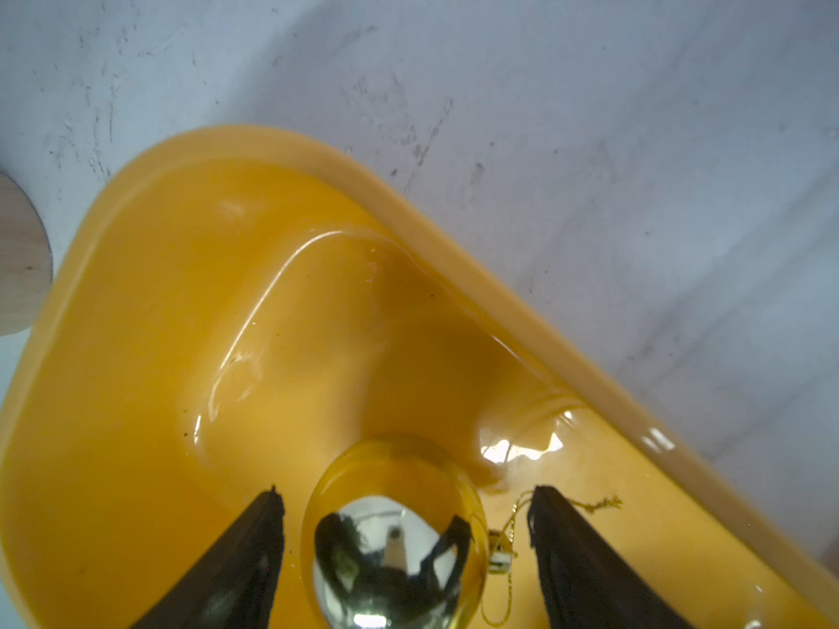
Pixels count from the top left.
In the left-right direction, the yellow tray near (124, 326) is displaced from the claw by 3.2 inches left.
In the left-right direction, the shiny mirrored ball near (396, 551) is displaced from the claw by 0.1 inches left.
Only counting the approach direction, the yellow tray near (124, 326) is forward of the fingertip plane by 1.0 inches.
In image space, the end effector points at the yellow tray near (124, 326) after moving up.
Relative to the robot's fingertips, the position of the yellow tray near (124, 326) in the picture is higher.
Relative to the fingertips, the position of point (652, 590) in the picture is lower.
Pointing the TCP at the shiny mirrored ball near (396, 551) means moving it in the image down.
